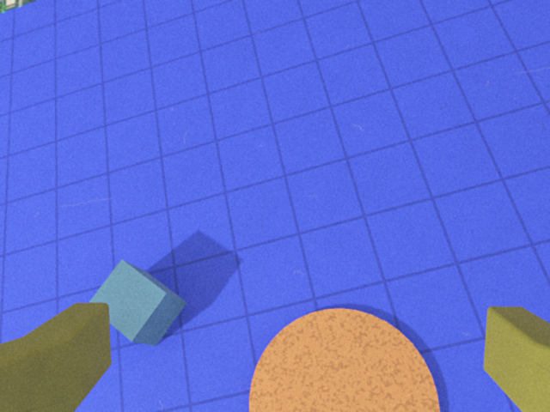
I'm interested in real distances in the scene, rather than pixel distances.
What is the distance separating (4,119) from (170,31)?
14.9 centimetres

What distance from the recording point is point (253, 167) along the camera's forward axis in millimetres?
301

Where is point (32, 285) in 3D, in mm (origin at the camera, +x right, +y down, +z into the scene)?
(-161, 53, 303)

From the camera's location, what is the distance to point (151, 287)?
0.829ft

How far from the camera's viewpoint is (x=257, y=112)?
1.037 ft

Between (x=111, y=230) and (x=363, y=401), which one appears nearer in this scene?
(x=363, y=401)

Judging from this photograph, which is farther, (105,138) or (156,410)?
(105,138)

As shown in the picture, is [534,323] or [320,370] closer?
[534,323]

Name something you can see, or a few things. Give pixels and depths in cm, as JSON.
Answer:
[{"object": "coaster", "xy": [342, 367], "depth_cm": 24.1}, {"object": "block", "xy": [138, 304], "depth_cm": 25.1}]

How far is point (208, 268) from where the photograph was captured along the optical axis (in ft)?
0.923

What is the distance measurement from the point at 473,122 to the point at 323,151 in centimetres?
9.2

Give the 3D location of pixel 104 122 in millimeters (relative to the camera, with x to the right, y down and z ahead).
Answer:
(-127, -62, 341)

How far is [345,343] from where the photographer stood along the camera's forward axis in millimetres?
245

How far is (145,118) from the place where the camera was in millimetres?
335

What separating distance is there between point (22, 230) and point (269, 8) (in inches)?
9.52

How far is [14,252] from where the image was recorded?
31.6 centimetres

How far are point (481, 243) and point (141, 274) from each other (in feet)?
0.622

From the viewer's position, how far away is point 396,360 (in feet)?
0.777
